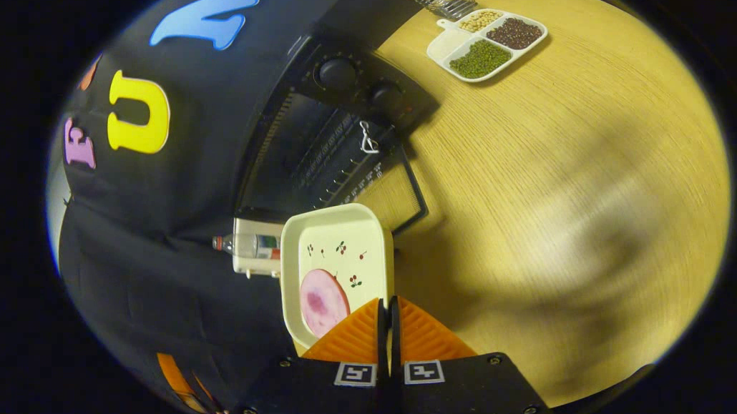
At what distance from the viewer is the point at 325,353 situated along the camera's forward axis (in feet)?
0.26

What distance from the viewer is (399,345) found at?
0.09 meters

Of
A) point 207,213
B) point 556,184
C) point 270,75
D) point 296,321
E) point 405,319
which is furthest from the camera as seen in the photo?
point 207,213

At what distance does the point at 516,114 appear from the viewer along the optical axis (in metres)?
0.17

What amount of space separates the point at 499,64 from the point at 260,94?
564 millimetres

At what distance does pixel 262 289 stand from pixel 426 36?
141.6cm

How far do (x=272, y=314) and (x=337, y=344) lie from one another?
4.061 ft

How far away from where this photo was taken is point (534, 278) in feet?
0.47

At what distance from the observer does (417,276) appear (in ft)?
0.81

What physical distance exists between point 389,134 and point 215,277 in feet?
3.92

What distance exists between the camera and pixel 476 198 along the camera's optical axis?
20.4 cm

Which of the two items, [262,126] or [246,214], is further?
[246,214]

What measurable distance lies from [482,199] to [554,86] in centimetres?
15.6

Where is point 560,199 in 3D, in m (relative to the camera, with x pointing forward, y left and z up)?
(0.136, -0.152, 0.007)

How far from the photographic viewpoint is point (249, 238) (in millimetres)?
467

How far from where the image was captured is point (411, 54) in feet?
1.04

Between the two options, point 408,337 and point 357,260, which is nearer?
point 408,337

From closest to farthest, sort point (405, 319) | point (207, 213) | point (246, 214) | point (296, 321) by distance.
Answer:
1. point (405, 319)
2. point (296, 321)
3. point (246, 214)
4. point (207, 213)

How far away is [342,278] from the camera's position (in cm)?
18.2

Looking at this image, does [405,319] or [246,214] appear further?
[246,214]

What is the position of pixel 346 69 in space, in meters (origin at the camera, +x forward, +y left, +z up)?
(0.177, 0.023, 0.144)

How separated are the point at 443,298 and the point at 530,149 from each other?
0.19 m

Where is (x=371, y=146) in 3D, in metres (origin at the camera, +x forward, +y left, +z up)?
(0.257, -0.003, 0.079)
